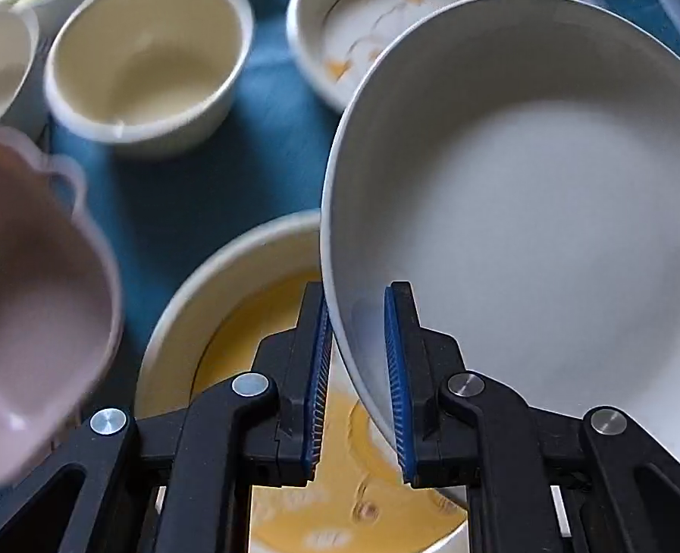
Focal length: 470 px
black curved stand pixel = No black curved stand in view.
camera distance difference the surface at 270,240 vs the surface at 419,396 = 5 inches.
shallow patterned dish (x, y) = 361,17
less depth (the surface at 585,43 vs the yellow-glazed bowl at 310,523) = The surface at 585,43.
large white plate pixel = 550,207
